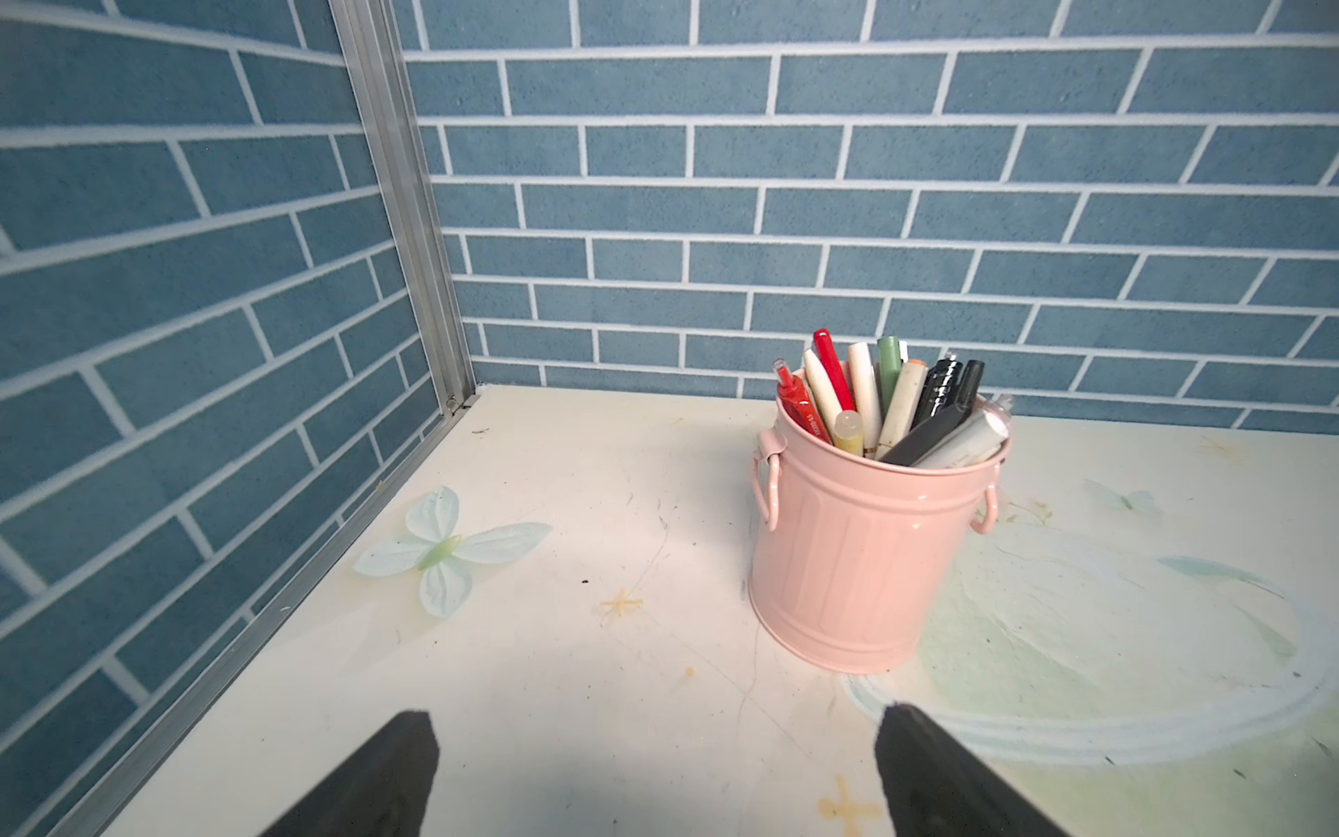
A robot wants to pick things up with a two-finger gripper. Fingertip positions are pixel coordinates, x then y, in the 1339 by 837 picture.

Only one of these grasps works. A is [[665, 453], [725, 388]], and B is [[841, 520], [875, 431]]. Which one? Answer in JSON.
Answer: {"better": "B", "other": "misses"}

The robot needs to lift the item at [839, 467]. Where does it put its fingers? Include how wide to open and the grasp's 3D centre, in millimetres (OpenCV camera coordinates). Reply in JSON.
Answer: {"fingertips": [[839, 439], [1044, 526]], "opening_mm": 75, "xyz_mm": [109, 11, 185]}

